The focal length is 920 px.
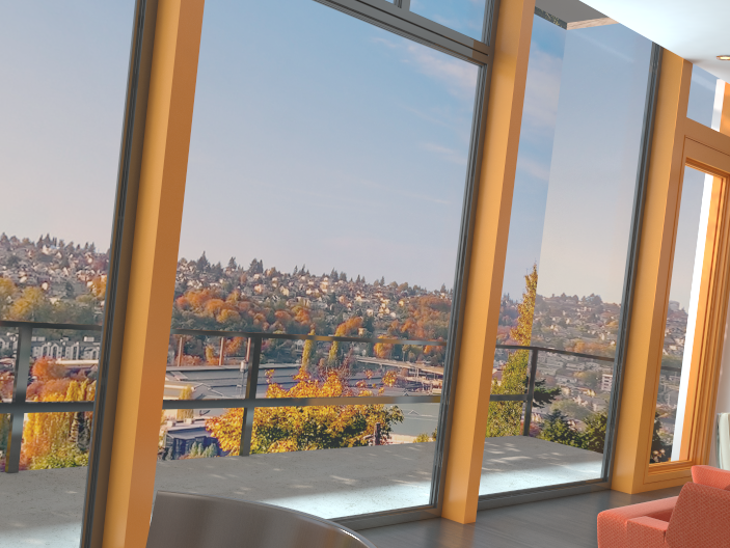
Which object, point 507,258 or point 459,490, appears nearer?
point 459,490

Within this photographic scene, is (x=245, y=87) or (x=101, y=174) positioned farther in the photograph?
(x=245, y=87)

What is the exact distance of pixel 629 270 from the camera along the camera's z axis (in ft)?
22.0

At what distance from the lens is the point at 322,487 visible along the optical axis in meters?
4.67

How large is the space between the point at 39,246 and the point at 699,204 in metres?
5.37

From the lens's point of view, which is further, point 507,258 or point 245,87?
point 507,258

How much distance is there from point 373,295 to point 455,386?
0.88 metres

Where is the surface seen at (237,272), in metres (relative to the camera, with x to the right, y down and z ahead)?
(-0.58, -0.01, 4.19)

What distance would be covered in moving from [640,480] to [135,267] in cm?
444

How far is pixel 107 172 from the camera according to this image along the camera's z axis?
12.1ft

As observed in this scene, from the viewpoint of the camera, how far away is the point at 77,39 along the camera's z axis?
357 cm

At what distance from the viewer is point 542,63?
5.75 metres

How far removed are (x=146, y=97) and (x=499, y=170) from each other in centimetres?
223

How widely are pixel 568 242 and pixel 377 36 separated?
84.5 inches

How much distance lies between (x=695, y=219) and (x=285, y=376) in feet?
13.6

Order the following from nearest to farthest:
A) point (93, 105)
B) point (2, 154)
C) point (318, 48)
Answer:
point (2, 154) → point (93, 105) → point (318, 48)

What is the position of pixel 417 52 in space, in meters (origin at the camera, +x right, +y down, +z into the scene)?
(0.28, -1.17, 4.94)

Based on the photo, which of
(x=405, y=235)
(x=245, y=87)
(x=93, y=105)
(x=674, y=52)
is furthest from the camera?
(x=674, y=52)

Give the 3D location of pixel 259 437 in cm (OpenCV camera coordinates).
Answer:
(-50, 78, 434)

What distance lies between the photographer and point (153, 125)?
3.72 meters

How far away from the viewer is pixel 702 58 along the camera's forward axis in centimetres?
659

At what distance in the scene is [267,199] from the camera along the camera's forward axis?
4283 mm

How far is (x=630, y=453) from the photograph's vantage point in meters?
6.64
